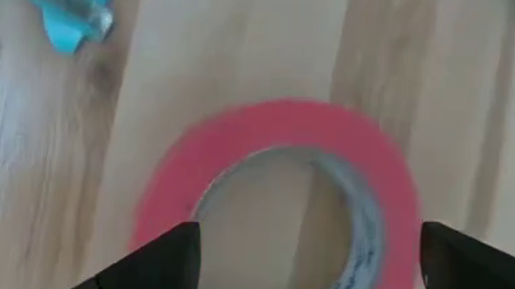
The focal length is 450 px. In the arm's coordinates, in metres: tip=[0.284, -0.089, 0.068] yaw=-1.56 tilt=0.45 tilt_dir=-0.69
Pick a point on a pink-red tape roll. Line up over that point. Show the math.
Pink-red tape roll: at (277, 248)
Spot straight below the gripper: (239, 205)
Offset right in the picture ≈ 0.017 m
Offset up in the picture ≈ -0.019 m
Picture right, in the arm's axes = (cos(yaw), sin(yaw)) = (cos(-1.56), sin(-1.56)) = (0.011, -1.000)
Picture up, in the arm's axes = (-sin(yaw), cos(yaw)) = (1.000, 0.011)
Move = offset right · picture right + offset up · picture up = 0.017 · (0.011, -1.000) + (-0.019) · (1.000, 0.011) = (-0.019, -0.017) m
New position = tip + move = (0.284, -0.089) + (-0.019, -0.017) = (0.265, -0.106) m
Distance to move = √((-0.019)² + (-0.017)²) = 0.025 m
Already lined up (within 0.02 m)? 0.025 ≥ 0.02, so no
